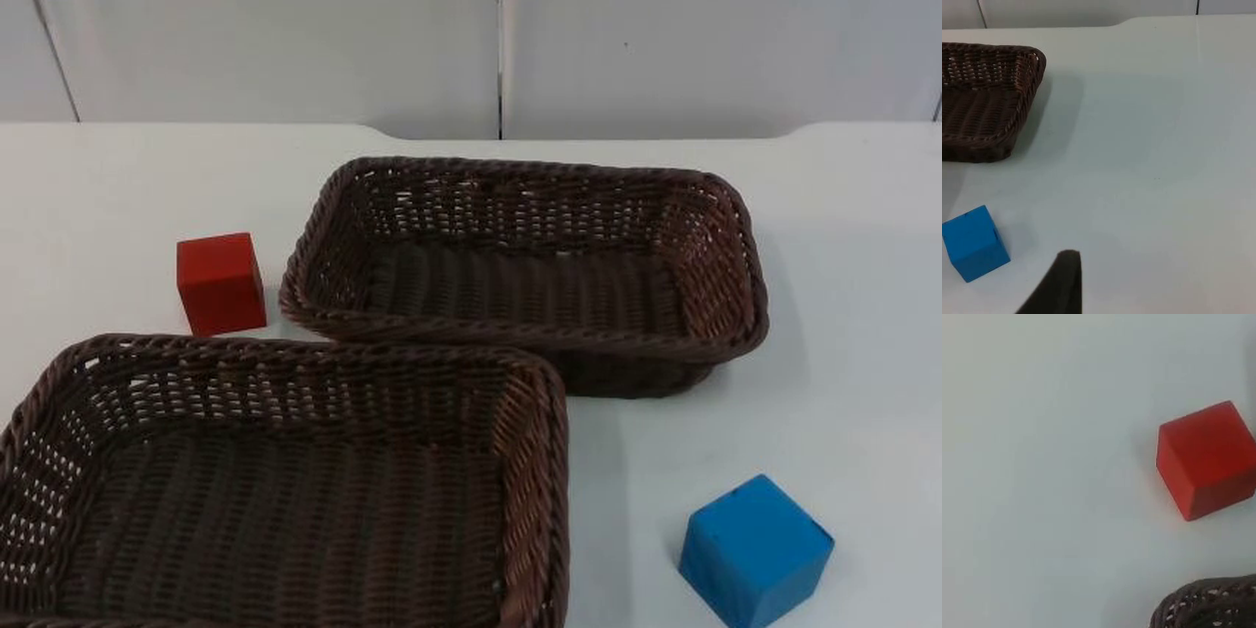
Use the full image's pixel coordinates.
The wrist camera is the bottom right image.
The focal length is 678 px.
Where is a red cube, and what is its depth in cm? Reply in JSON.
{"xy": [1208, 457], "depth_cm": 40.9}
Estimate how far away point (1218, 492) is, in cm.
41.8
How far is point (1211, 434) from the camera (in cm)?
41.6
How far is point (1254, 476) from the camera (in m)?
0.419
